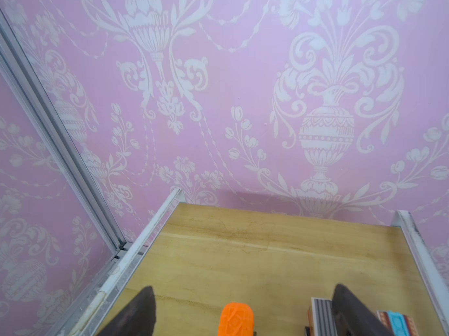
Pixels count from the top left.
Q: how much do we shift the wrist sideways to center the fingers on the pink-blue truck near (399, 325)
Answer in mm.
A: From here, 109 mm right.
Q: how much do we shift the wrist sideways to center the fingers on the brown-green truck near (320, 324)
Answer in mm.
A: From here, 55 mm right.
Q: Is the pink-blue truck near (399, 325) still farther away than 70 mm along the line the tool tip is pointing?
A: no
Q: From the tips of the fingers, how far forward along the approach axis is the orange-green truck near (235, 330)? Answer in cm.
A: Approximately 3.2 cm.
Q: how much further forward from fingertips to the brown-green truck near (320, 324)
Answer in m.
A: 0.032 m along the approach axis.
